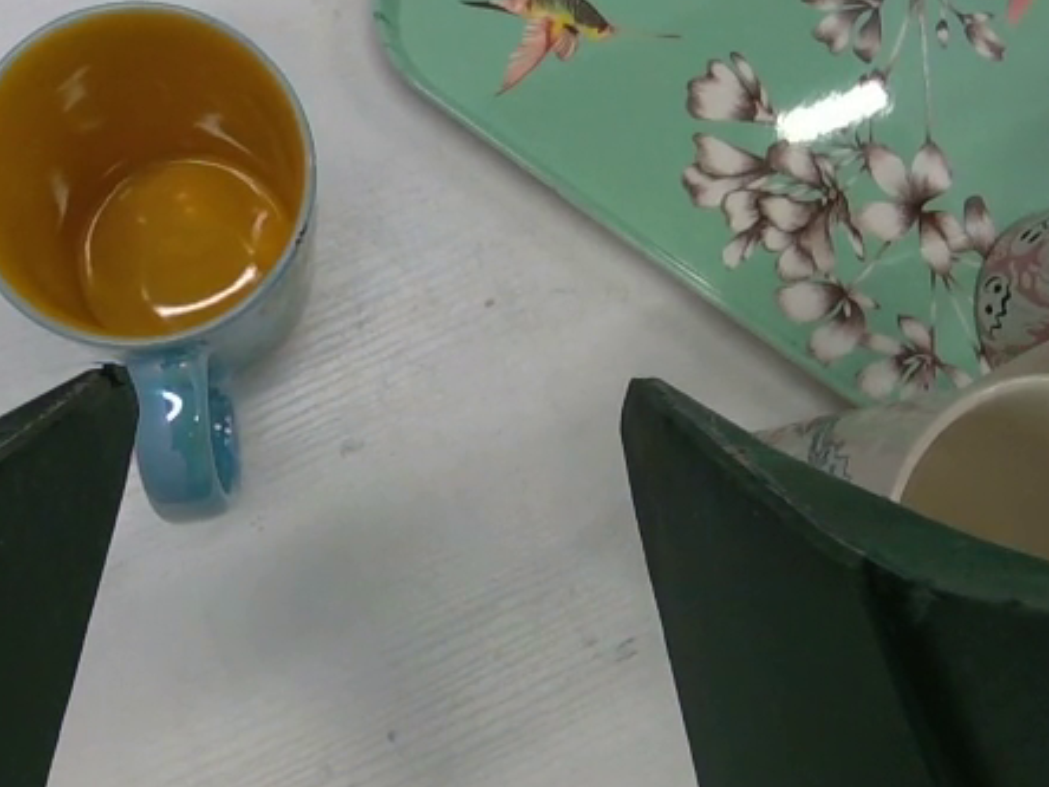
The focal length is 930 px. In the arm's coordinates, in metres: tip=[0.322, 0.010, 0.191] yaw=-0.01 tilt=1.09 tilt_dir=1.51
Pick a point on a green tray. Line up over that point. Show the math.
Green tray: at (825, 183)
Where the gripper would land: (342, 438)
Gap right in the image ~ 0.183 m
Gap up in the image ~ 0.100 m
Image right, in the arm's axes = (cos(yaw), sin(yaw)) = (cos(-0.01), sin(-0.01)) = (1.000, -0.010)
Image up, in the arm's axes = (-sin(yaw), cos(yaw)) = (0.010, 1.000)
Move = gap right * image right + gap up * image up = 0.183 * (1.000, -0.010) + 0.100 * (0.010, 1.000) = (0.184, 0.098) m
Goal = tip + move = (0.322, 0.010) + (0.184, 0.098) = (0.506, 0.108) m
Distance to move = sqrt(0.184**2 + 0.098**2) = 0.208 m
Lined up before the move (within 0.02 m)? 0.208 >= 0.02, so no
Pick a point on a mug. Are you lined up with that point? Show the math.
Mug: at (133, 147)
Where the gripper would land: (342, 438)
Gap right in the image ~ -0.071 m
Gap up in the image ~ 0.090 m
Image right, in the arm's axes = (cos(yaw), sin(yaw)) = (cos(-0.01), sin(-0.01)) = (1.000, -0.010)
Image up, in the arm's axes = (-sin(yaw), cos(yaw)) = (0.010, 1.000)
Move = gap right * image right + gap up * image up = -0.071 * (1.000, -0.010) + 0.090 * (0.010, 1.000) = (-0.070, 0.091) m
Goal = tip + move = (0.322, 0.010) + (-0.070, 0.091) = (0.252, 0.101) m
Distance to move = sqrt((-0.070)**2 + 0.091**2) = 0.115 m
Lined up (within 0.02 m)? 0.115 >= 0.02, so no
